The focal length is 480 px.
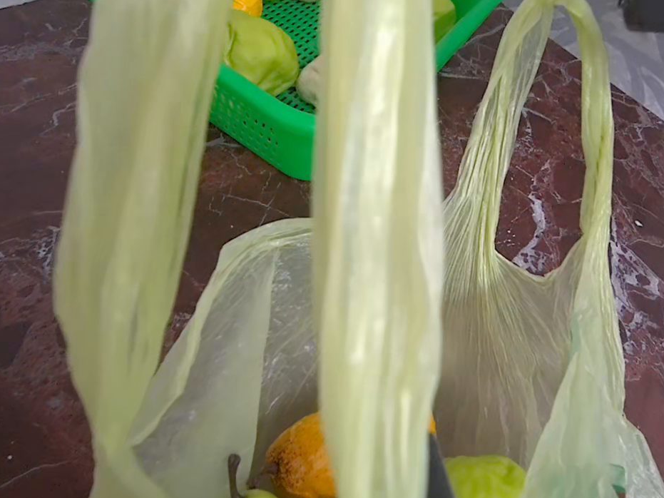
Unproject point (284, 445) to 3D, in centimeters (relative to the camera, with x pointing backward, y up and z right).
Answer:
(-24.3, -8.4, -1.9)

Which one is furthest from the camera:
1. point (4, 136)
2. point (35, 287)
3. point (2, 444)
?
point (4, 136)

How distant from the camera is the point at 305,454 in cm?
23.8

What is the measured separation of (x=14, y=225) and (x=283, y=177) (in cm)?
17.7

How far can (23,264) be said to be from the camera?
33.4 centimetres

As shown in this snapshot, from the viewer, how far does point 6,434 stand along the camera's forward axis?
289 millimetres

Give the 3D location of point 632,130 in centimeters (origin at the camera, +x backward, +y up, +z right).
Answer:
(-52.2, 13.4, 36.6)

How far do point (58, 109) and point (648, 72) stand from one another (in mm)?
690

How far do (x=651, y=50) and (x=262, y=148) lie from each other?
0.553 metres

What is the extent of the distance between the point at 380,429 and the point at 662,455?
368 millimetres

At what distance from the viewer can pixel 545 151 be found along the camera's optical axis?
47.5cm

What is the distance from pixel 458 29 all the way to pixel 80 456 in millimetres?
378

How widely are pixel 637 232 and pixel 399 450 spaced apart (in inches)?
18.63

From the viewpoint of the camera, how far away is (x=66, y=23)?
44.6cm

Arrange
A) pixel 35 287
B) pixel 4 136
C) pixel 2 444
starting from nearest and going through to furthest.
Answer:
pixel 2 444 < pixel 35 287 < pixel 4 136

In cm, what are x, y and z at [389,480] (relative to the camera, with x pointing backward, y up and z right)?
(-6.9, -2.9, 0.9)

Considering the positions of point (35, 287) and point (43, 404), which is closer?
point (43, 404)

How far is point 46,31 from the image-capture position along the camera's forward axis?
1.433ft

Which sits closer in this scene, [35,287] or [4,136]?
[35,287]

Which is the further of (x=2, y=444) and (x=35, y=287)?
(x=35, y=287)

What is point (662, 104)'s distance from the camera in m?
0.597

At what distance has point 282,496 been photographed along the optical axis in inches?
9.49

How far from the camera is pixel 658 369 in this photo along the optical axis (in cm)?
36.6
